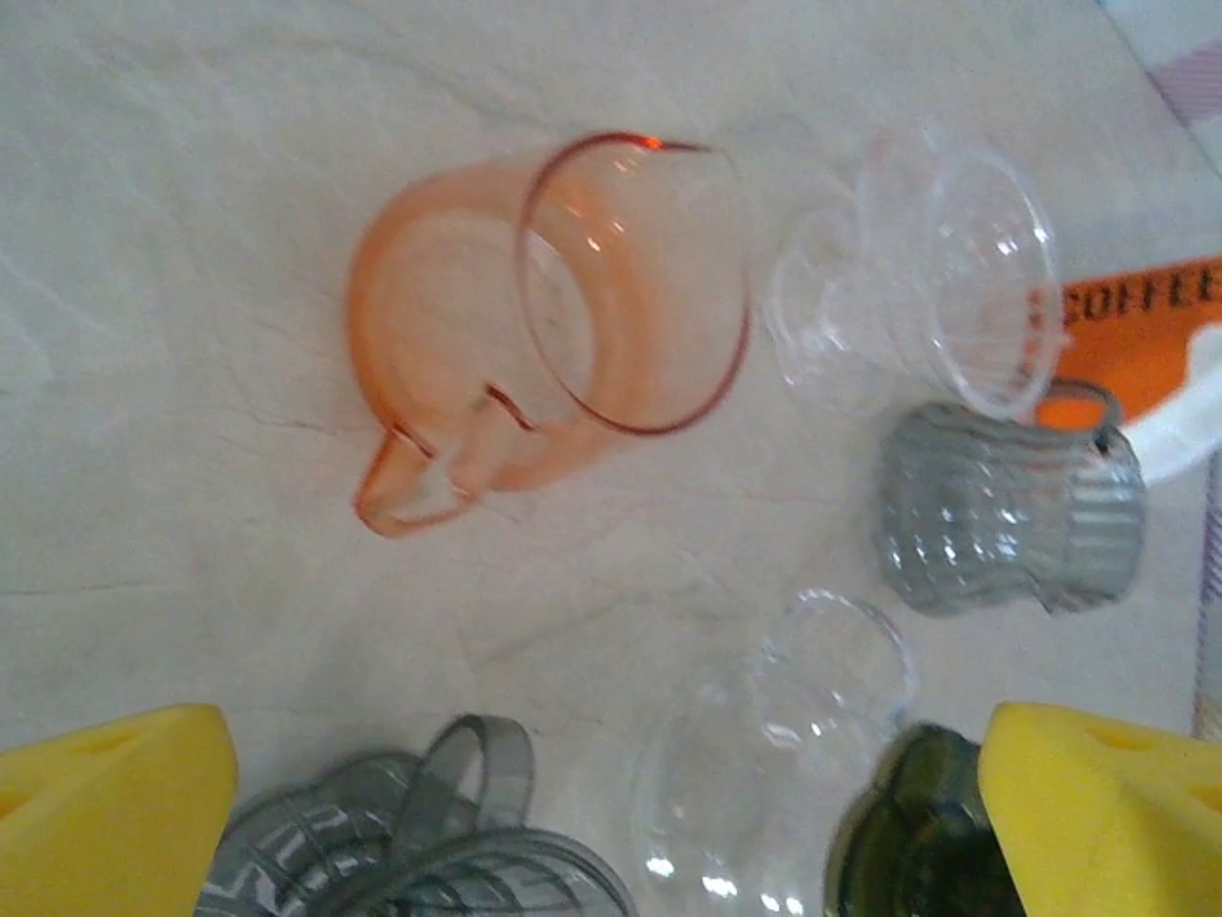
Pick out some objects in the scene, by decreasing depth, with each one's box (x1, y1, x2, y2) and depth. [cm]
gray glass mug: [873, 380, 1146, 615], 33.2 cm
clear glass cup: [766, 122, 1064, 418], 33.1 cm
clear glass cup: [630, 590, 915, 915], 31.9 cm
orange glass mug: [348, 132, 748, 537], 26.1 cm
dark green glass: [825, 724, 1023, 917], 21.7 cm
clear glass cup: [195, 716, 636, 917], 19.9 cm

